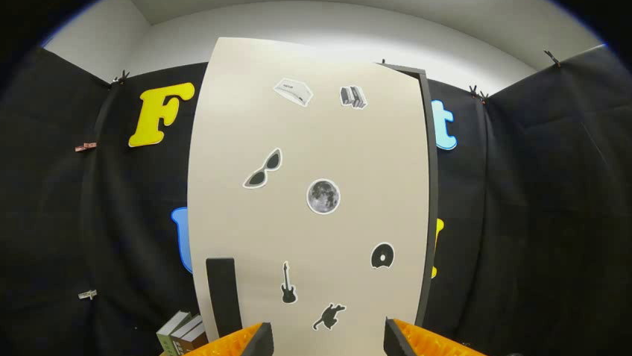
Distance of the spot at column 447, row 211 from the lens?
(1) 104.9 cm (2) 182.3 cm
1
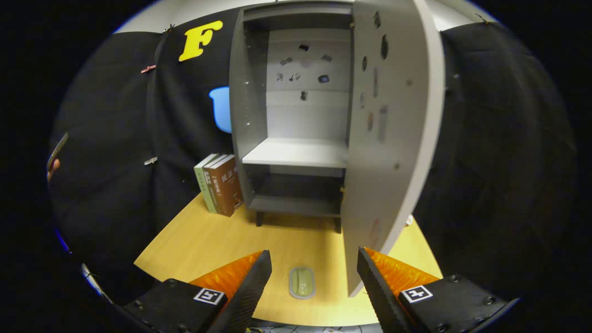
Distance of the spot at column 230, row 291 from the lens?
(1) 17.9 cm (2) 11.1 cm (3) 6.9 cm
3
